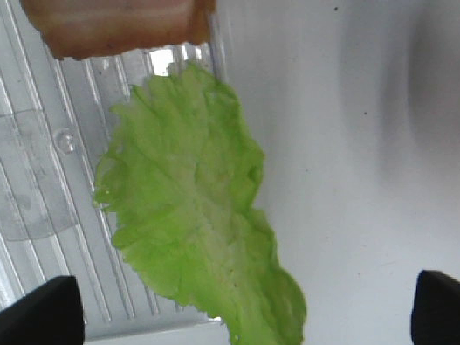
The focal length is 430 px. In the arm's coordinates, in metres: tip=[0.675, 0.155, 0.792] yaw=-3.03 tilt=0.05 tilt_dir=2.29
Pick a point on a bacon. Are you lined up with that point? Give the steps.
Bacon: pixel (78, 30)
Where the gripper would land: (244, 268)
Error right in the picture ≈ -0.055 m
Error up in the picture ≈ 0.068 m
Picture right, in the arm's axes = (cos(yaw), sin(yaw)) = (cos(-3.03), sin(-3.03)) = (-0.994, -0.111)
Picture up, in the arm's axes = (-sin(yaw), cos(yaw)) = (0.111, -0.994)
Move = error right × picture right + error up × picture up = -0.055 × (-0.994, -0.111) + 0.068 × (0.111, -0.994) = (0.062, -0.061) m
Goal = tip + move = (0.675, 0.155) + (0.062, -0.061) = (0.737, 0.094) m
Length of the move = √(0.062² + (-0.061)²) = 0.087 m
Lined up (within 0.02 m)? 0.087 ≥ 0.02, so no
